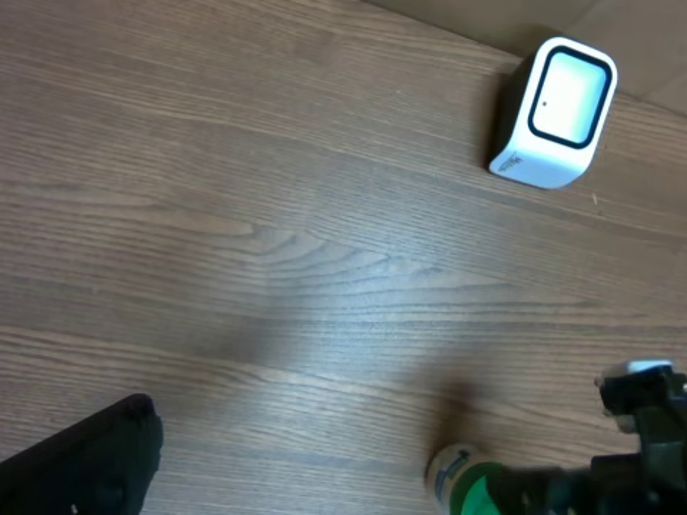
Q: What is the distance between the camera and the spot at pixel (524, 253)? I need it in cm. No need to be exact. Format: JSON
A: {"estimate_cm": 48}
Q: What's the distance from my viewpoint to the spot at pixel (311, 79)? I need it in cm. No need to be exact. Format: JSON
A: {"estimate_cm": 46}
Q: What's the z-distance of the spot at pixel (89, 268) from the camera? I need it in cm. No need to be exact. Format: JSON
A: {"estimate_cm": 41}
Q: Tell me how far into the scene the spot at pixel (55, 248) sits, measured from the camera. I need it in cm. No need to be exact. Format: JSON
A: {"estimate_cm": 41}
Q: At what distance from the camera does the spot at pixel (347, 146) appear? I need it in cm. No need to be exact. Format: JSON
A: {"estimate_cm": 46}
